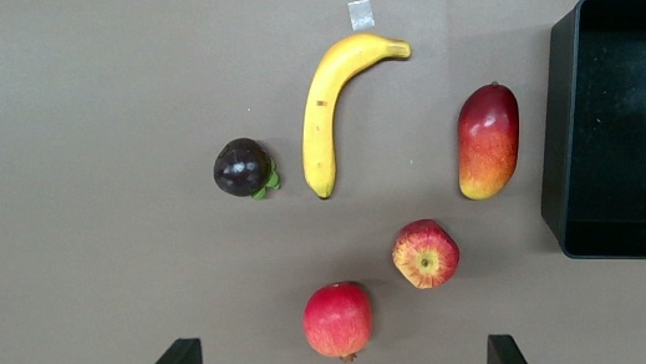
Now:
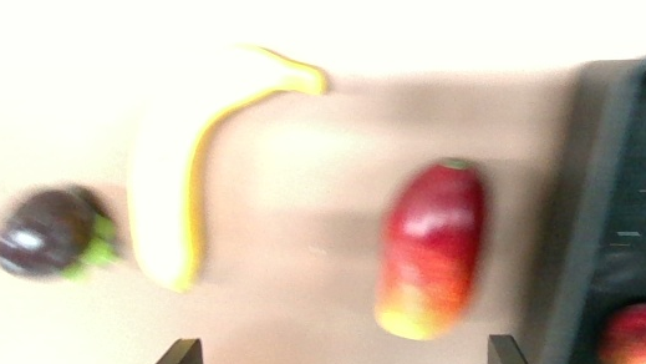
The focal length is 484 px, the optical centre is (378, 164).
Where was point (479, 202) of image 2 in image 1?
[511, 101]
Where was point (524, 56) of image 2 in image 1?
[521, 23]
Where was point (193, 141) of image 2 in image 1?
[334, 95]
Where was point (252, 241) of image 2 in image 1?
[368, 160]
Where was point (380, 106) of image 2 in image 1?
[443, 62]
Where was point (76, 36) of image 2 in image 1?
[254, 43]
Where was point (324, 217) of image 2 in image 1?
[414, 137]
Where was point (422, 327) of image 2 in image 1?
[489, 183]
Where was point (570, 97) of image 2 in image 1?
[550, 43]
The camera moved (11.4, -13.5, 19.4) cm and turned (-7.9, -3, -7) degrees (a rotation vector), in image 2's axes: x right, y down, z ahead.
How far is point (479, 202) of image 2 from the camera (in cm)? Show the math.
Match in image 1: (511, 101)
Lens distortion: small
Corrected for the turn = (511, 101) rotated by (7.9, 3, 7) degrees = (554, 49)
Parallax in y = 49 - 202 = -153 px
Pixels from centre = 49 - 164 = -115 px
Depth = (focal length * move down - pixels from centre * move ahead) / parallax = (484 * (-13.5) - (-115) * 19.4) / (-153) = (-6534 - (-2231)) / (-153) = -4303 / (-153) = 28.1 cm
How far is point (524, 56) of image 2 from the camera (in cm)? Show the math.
Match in image 1: (521, 23)
Lens distortion: small
Corrected for the turn = (521, 23) rotated by (7.9, 3, 7) degrees = (579, -34)
Parallax in y = -34 - 56 = -90 px
Pixels from centre = -34 - 164 = -198 px
Depth = (focal length * move down - pixels from centre * move ahead) / parallax = (484 * (-13.5) - (-198) * 19.4) / (-90) = (-6534 - (-3841.2)) / (-90) = -2692.8 / (-90) = 29.9 cm
